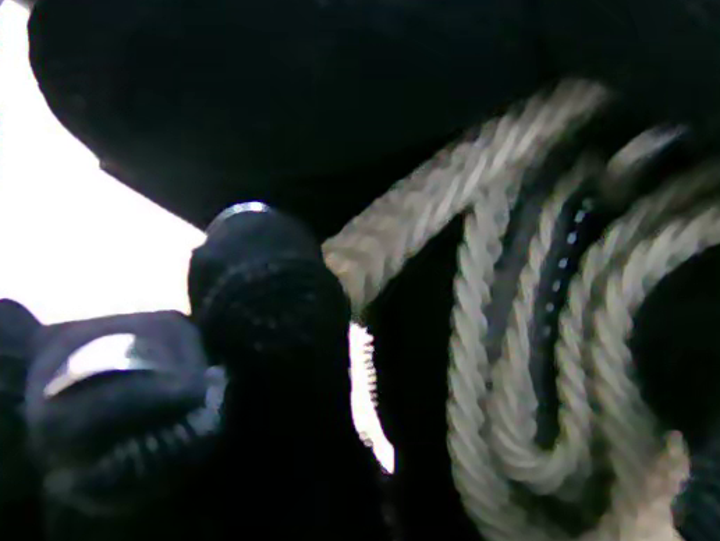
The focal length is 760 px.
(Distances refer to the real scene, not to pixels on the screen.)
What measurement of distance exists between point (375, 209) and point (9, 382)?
50 millimetres

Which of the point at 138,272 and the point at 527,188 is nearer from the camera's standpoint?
the point at 527,188

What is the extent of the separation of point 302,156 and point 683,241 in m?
0.046

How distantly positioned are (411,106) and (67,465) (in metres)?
0.054

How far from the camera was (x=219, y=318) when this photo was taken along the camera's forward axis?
0.084 m

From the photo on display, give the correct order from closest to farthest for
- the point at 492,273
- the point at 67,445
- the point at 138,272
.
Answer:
the point at 67,445
the point at 492,273
the point at 138,272

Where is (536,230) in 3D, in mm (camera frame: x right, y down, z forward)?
(21, -5, 92)

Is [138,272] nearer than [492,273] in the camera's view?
No

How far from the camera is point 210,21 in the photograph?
8.9cm

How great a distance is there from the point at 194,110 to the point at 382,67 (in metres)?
0.027

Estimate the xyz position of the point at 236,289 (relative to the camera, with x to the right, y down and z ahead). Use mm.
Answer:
(-14, 2, 84)

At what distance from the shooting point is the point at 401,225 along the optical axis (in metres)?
0.098

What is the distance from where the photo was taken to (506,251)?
9.3 cm

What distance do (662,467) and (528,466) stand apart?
1.5 cm

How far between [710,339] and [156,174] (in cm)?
7.6

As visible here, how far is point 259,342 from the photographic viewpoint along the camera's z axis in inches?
3.28

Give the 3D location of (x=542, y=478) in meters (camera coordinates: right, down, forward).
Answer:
(0.022, 0.025, 0.091)

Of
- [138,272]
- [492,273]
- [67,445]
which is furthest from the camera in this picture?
[138,272]

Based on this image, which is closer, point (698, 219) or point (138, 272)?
point (698, 219)

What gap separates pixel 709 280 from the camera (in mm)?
84

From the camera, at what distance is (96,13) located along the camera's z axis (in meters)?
0.095

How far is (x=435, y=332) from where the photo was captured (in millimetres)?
102

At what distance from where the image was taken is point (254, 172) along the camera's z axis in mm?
103
